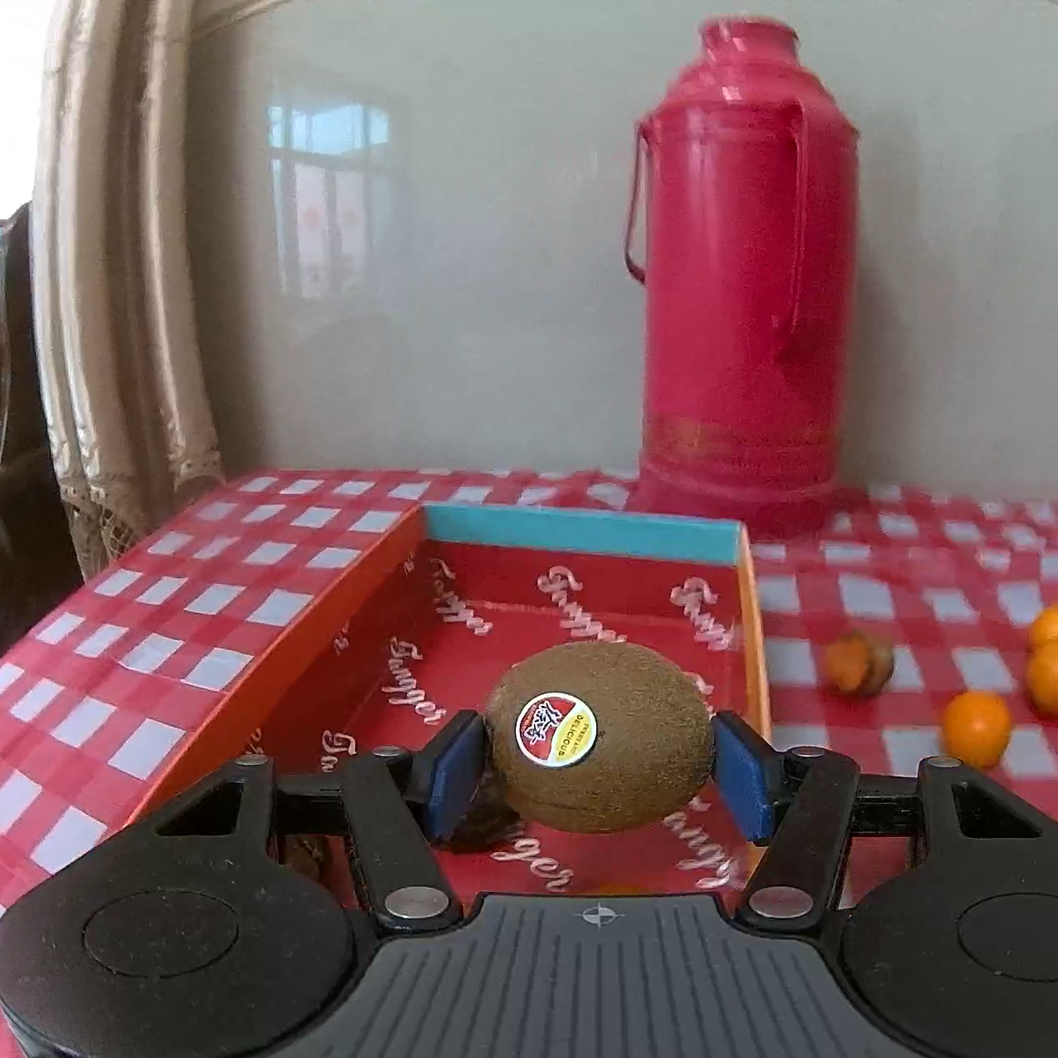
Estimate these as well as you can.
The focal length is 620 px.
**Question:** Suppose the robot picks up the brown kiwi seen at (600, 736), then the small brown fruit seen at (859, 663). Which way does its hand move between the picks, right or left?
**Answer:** right

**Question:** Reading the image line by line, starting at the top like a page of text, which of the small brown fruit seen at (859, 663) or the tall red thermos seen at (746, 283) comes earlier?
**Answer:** the tall red thermos

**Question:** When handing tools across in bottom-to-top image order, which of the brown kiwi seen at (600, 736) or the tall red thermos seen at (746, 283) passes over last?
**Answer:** the tall red thermos

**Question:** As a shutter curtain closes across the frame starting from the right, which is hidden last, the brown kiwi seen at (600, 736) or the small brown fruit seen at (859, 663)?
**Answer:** the brown kiwi

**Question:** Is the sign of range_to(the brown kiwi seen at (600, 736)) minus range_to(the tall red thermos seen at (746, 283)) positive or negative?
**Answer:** negative

